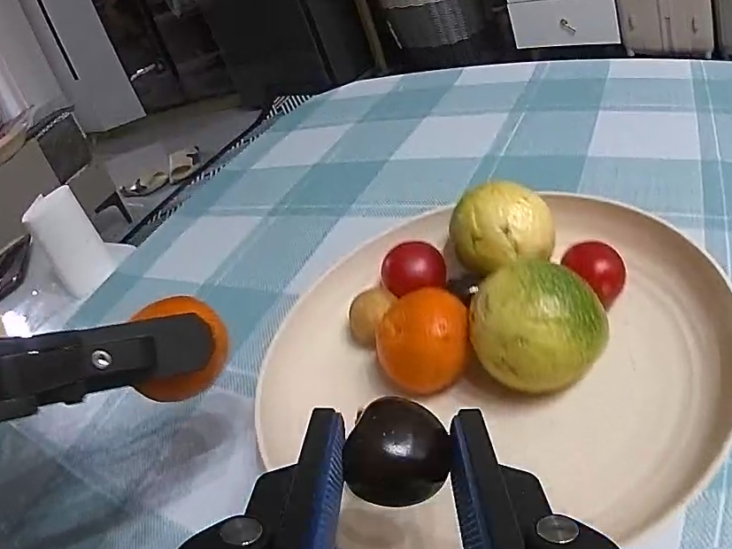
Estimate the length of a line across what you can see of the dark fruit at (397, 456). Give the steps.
Actual size ~ 2.6 cm
Edge pixels: (397, 398), (397, 506)
Apparent size = 506 - 398 = 108 px
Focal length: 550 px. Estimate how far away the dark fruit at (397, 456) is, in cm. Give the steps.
Distance = focal length * actual size / apparent size = 550 * 2.6 / 108 = 13.2 cm
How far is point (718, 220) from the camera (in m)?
0.27
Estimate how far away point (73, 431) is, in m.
0.28
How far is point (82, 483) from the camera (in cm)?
24.9
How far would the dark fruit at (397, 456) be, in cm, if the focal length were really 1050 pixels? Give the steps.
Distance = focal length * actual size / apparent size = 1050 * 2.6 / 108 = 25.3 cm
